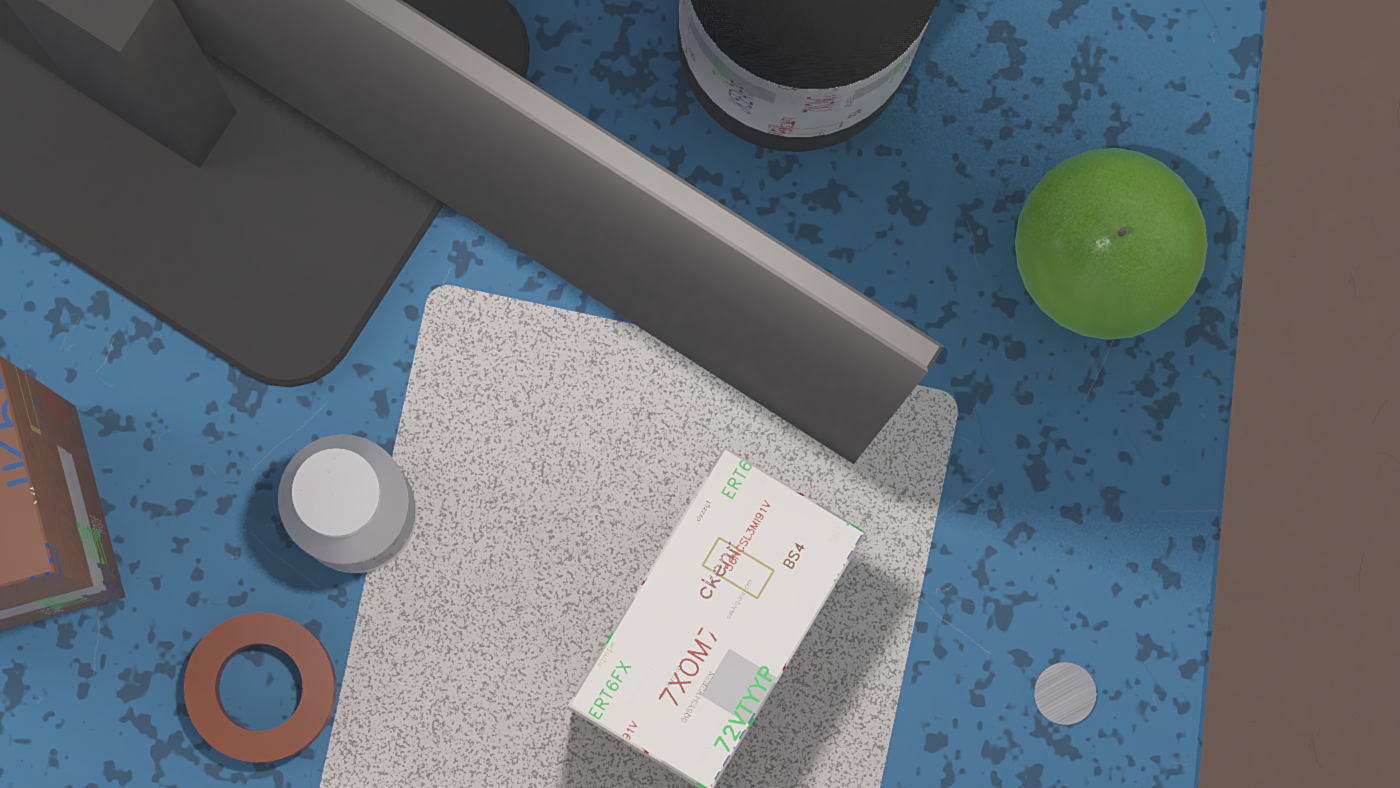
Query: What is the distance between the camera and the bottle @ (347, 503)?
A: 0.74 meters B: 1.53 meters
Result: B
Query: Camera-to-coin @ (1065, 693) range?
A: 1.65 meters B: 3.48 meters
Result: A
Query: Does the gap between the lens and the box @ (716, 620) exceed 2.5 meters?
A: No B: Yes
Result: A
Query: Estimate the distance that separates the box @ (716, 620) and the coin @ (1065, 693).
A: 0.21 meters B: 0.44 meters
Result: A
